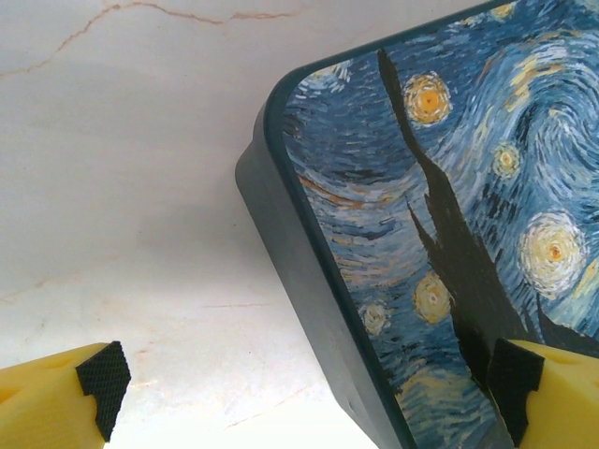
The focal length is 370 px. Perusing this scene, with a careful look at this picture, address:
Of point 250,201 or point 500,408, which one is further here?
point 250,201

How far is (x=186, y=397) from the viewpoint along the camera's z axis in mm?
141

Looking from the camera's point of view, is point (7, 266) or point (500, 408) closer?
point (500, 408)

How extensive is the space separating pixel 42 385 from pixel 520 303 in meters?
0.117

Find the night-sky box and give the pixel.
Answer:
(449, 187)

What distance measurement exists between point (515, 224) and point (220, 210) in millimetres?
102

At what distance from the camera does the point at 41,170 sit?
0.128 metres

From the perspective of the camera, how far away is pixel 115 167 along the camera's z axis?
0.444ft

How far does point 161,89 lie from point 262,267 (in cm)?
8.0

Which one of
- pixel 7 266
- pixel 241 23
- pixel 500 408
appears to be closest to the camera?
pixel 500 408

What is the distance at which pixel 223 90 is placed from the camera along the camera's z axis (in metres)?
0.148

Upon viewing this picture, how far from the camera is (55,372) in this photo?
7.4 centimetres

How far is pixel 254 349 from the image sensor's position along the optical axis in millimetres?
148

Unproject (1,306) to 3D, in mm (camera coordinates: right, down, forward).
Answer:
(-102, 29, 124)

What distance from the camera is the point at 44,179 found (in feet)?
0.422

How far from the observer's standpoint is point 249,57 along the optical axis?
0.151m

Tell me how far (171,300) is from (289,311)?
4.7 cm

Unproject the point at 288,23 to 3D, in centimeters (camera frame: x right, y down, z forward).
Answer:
(-0.5, -8.5, 15.6)
